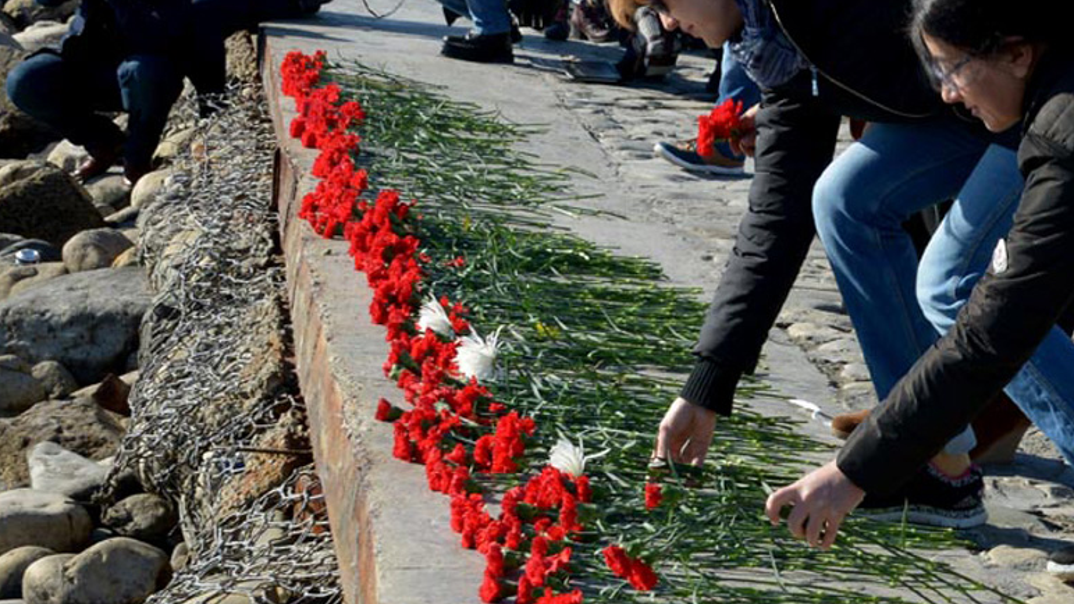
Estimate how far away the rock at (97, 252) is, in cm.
885.2
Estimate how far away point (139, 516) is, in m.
5.922
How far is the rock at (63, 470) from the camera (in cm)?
627.0
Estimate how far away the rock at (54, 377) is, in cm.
738.7
